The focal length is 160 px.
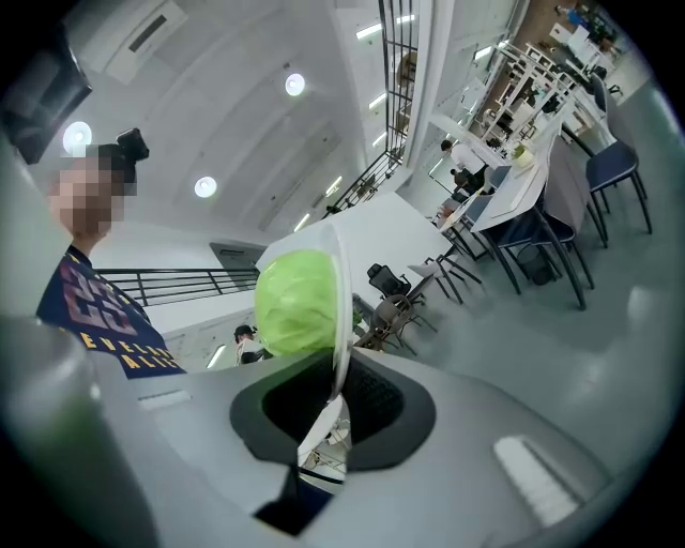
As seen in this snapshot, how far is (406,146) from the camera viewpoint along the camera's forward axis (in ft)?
13.386

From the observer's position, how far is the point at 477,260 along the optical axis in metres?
2.153

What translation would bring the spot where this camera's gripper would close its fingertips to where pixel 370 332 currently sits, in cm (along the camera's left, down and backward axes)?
(-41.6, 75.3, -191.1)

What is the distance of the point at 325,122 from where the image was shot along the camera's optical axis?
5.004 m

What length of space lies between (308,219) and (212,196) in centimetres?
533.6

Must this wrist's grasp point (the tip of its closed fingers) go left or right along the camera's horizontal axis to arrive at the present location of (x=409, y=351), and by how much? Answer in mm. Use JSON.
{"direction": "right", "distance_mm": 954}

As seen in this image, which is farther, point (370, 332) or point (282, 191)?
point (282, 191)

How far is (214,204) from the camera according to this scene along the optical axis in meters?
4.611

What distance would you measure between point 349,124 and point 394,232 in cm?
525.9

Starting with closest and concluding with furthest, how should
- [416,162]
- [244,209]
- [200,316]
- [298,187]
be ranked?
[200,316], [416,162], [244,209], [298,187]

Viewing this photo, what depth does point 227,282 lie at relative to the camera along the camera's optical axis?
3.555 meters

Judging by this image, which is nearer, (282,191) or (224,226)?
(224,226)

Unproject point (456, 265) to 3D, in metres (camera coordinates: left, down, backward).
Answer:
(-1.422, -0.055, -1.726)

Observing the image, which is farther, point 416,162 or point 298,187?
point 298,187

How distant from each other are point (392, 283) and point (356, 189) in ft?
13.861

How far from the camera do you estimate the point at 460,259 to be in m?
2.710

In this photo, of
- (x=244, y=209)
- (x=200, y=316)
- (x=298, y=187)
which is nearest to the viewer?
(x=200, y=316)

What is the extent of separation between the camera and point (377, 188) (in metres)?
5.622

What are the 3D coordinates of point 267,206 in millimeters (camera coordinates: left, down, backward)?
(3115, -2781, -6406)

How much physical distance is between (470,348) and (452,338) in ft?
1.024

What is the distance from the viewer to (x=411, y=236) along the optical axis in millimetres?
3568

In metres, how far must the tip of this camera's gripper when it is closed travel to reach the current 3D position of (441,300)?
2.814

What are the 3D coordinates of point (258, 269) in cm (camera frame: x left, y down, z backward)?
(244.4, -3.9, -461.7)

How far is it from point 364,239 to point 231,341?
4.371 meters

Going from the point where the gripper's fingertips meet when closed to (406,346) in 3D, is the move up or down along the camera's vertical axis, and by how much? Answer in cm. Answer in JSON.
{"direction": "down", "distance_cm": 104.2}

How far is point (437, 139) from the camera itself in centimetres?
475.1

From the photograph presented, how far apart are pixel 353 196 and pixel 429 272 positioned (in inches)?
202.40
